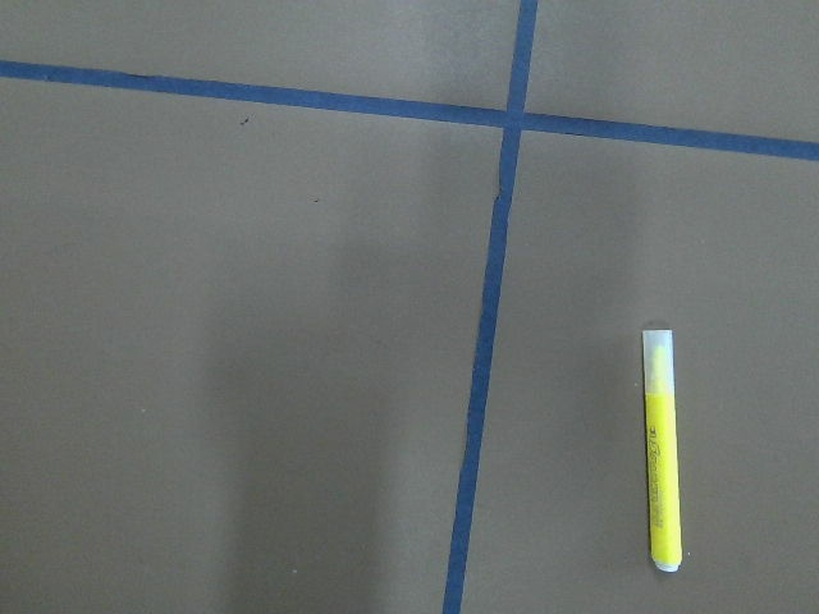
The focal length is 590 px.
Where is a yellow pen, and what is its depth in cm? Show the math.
Pixel: (658, 342)
Endpoints: (656, 330), (667, 571)
Span in pixels = √((667 − 656)² + (571 − 330)²) = 241 px
Physical span ≈ 13.5 cm
Distance from the camera = focal length × physical span / span in pixels = 590 × 13.5 / 241 = 33.0 cm
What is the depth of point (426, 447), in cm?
34.6
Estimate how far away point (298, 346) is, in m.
0.35
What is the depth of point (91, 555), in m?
0.36
